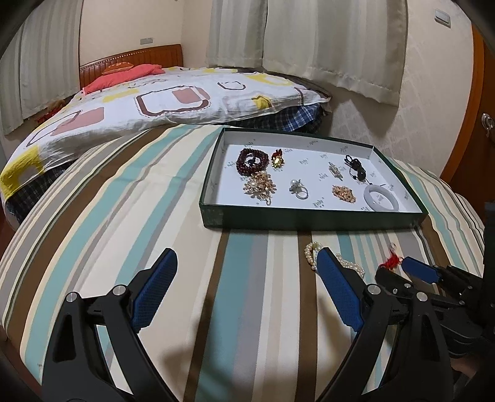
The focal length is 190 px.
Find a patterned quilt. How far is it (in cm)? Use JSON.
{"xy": [246, 324], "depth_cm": 12.9}
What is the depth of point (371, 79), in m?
0.573
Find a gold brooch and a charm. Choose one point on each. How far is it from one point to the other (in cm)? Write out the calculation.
Gold brooch: pixel (260, 187), depth ≈ 24.9 cm
Charm: pixel (332, 168), depth ≈ 30.8 cm
Difference in the image plane ≈ 13.9 cm
Depth difference = 30.8 - 24.9 = 5.9 cm
Distance = √(difference in the image plane² + depth difference²) = √(13.9² + 5.9²) = 15.1 cm
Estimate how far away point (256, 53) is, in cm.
101.3
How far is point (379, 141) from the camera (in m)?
0.753
